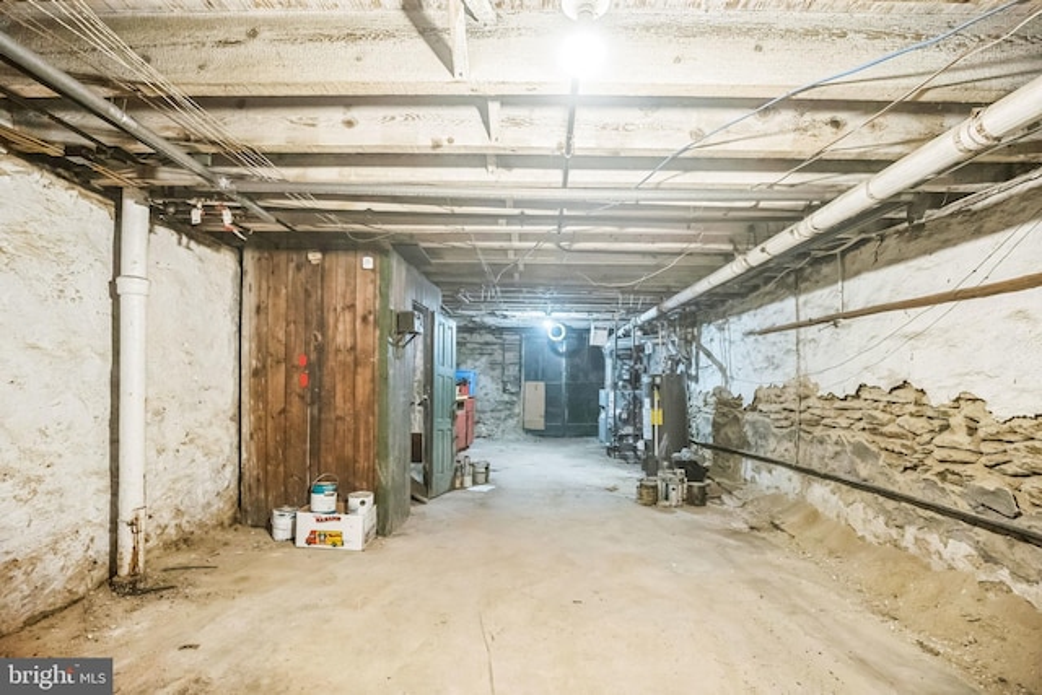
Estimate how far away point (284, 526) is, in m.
3.539
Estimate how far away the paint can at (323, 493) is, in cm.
352.4
